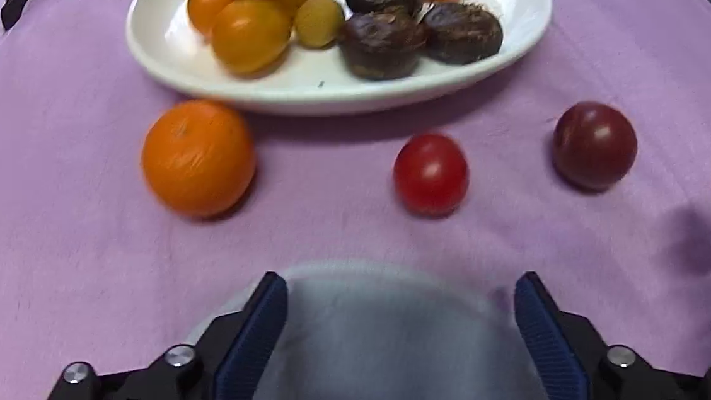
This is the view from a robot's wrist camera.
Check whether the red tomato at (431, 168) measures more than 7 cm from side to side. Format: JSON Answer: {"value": false}
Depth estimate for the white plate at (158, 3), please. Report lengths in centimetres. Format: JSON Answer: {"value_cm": 19.1}
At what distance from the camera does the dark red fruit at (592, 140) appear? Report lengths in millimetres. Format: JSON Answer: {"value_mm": 142}
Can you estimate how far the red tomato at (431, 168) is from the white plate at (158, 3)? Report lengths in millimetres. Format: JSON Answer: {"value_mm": 202}
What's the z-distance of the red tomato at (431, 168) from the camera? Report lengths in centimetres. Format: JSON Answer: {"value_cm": 13.6}
